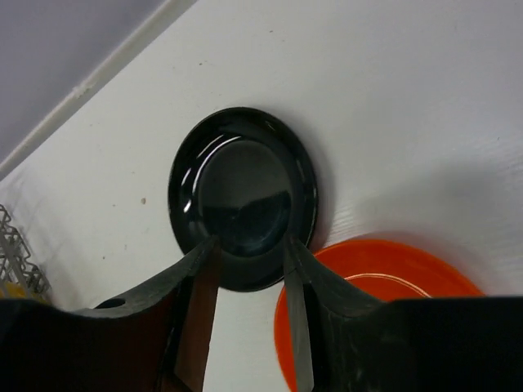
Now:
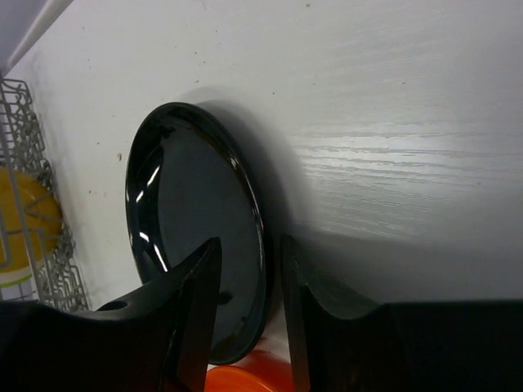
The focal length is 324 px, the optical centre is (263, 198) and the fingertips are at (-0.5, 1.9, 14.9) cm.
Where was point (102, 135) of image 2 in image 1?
[119, 196]
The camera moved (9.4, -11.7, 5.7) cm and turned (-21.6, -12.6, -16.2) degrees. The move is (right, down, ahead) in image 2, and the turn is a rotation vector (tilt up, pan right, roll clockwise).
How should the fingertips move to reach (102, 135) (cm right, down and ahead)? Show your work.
In image 1: (119, 196)
Lens distortion: small
Corrected for the turn = (119, 196) rotated by (21.6, 12.6, 16.2) degrees = (212, 41)
Shift in x = 212 - 102 = 110 px
Pixels from centre = 212 - 263 = -51 px
Depth = (focal length × move right - pixels from centre × move ahead) / shift = (324 × 9.4 - (-51) × 5.7) / 110 = (3045.6 - (-290.7)) / 110 = 3336.3 / 110 = 30.3 cm
Right of the camera = (x - centre x) × depth / focal length = (102 - 263) × 30.3 / 324 = -15.1 cm
Down from the camera = (y - centre y) × depth / focal length = (135 - 198) × 30.3 / 324 = -5.9 cm
Offset = (right, down, depth) - fingertips = (-15.1, -5.9, 30.3) - (-0.5, 1.9, 14.9) = (-14.6, -7.8, 15.4) cm
If I closed now, would that point be between the fingertips? no
